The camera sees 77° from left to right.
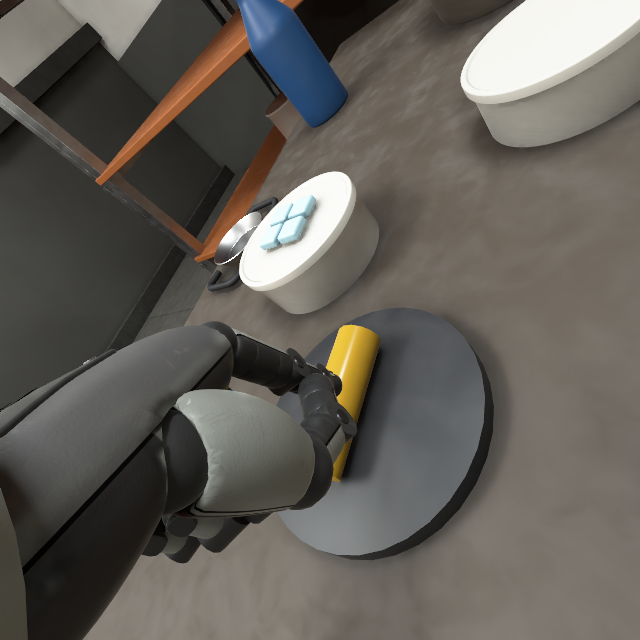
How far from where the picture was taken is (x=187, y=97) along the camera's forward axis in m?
1.12

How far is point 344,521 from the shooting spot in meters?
0.24

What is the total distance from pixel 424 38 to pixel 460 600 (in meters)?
0.75

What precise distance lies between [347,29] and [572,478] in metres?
2.88

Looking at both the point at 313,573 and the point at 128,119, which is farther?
the point at 128,119

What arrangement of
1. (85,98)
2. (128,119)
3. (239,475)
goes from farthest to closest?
(128,119), (85,98), (239,475)

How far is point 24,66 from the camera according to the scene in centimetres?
271.6

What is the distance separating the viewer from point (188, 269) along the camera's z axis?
122.56 inches

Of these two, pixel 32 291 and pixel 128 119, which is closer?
pixel 32 291

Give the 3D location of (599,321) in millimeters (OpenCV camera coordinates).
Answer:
(160, 1, 232)

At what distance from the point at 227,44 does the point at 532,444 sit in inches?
51.08

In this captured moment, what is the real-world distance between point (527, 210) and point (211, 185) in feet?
12.10

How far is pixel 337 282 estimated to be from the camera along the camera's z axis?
0.39m

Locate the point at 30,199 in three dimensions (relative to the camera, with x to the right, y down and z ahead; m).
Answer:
(-1.909, -0.794, 2.669)

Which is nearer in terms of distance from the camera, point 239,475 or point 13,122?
point 239,475

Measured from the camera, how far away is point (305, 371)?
0.15 meters

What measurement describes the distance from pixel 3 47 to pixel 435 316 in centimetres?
364.3

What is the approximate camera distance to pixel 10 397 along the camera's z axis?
2497 mm

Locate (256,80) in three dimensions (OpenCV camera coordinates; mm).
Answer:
(-456, -1720, 2908)

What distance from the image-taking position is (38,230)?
8.811ft

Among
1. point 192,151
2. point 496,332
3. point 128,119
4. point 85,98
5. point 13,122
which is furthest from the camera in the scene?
point 192,151

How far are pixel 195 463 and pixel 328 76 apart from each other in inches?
29.64

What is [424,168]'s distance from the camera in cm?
43.7
